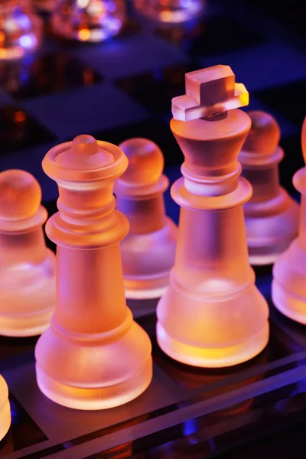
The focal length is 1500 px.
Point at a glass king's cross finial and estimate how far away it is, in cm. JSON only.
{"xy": [209, 93], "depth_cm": 31.3}
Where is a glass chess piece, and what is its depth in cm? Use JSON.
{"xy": [212, 232], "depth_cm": 33.2}
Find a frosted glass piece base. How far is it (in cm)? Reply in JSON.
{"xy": [93, 366], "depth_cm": 32.7}
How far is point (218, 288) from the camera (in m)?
0.338
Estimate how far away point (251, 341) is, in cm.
34.2
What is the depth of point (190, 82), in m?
0.314
